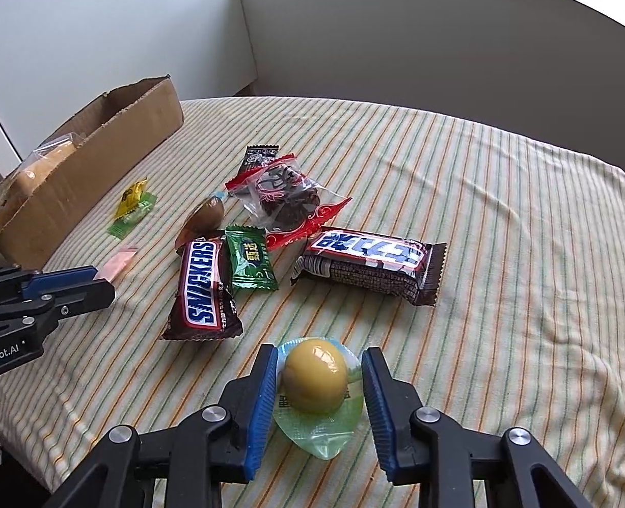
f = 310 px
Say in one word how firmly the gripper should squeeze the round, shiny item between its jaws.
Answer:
Gently
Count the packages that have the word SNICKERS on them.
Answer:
Two packages
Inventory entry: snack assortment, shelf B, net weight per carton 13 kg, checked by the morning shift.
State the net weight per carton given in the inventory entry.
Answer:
The net weight per carton is 13 kg.
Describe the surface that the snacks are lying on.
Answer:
The snacks are on a table covered with a striped cloth.
distance from camera to the brown chocolate bar @ 204,291? Roughly is fine. Tell me briefly.
Answer:
Around 151 millimetres.
I'd like the distance from the camera to the surface at 183,191. Roughly is fine. Tell me briefly.
Answer:
Depth: 239 millimetres.
The green candy wrapper @ 250,259 — depth? Roughly is fine. Tell me briefly.
Answer:
About 172 millimetres from the camera.
